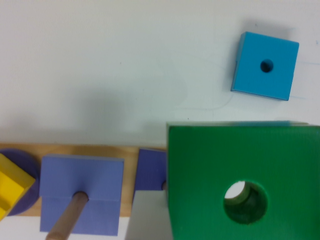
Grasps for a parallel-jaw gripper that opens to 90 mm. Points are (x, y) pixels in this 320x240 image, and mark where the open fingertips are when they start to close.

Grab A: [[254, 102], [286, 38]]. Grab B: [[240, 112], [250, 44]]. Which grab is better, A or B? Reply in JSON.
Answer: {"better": "A", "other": "finger_hits_object"}

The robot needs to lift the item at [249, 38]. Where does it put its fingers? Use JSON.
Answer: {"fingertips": [[226, 61], [295, 75]]}

